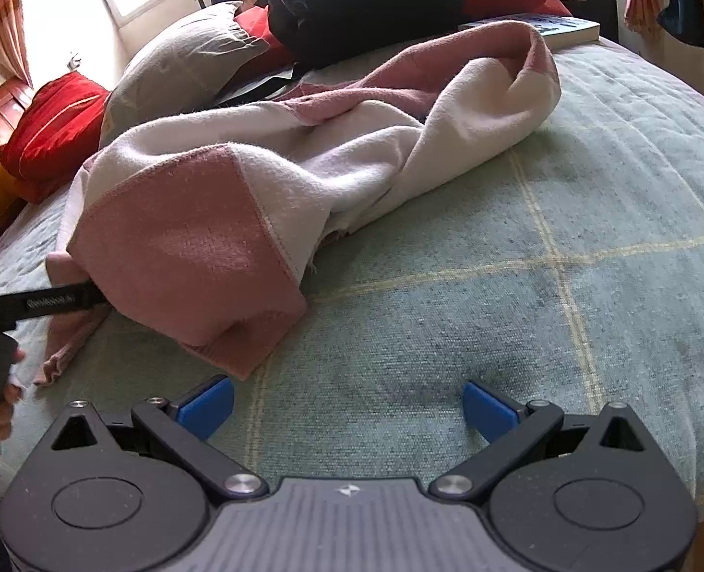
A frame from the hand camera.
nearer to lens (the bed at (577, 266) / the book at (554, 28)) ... the bed
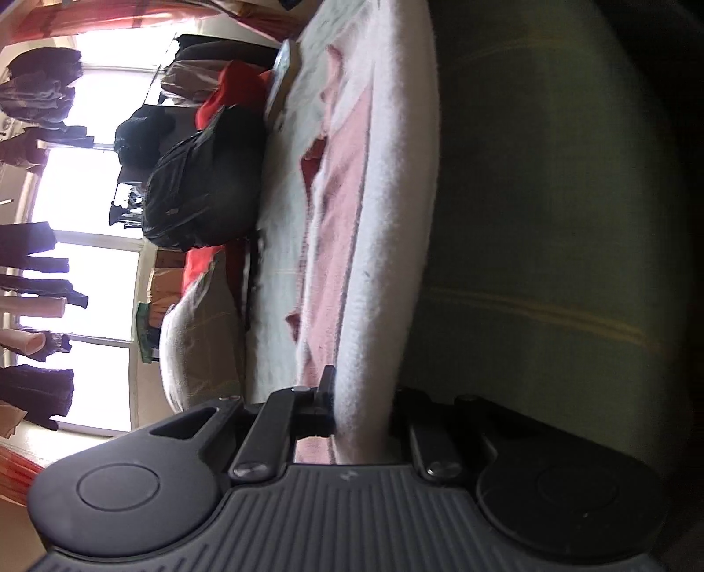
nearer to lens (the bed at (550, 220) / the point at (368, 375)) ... the point at (368, 375)
